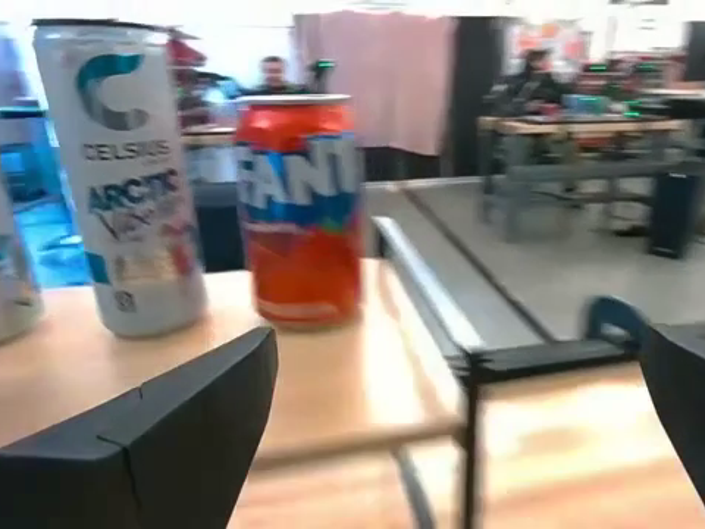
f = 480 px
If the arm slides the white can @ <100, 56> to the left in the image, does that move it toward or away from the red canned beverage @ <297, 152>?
away from
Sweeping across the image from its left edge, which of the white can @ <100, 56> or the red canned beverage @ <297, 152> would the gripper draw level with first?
the white can
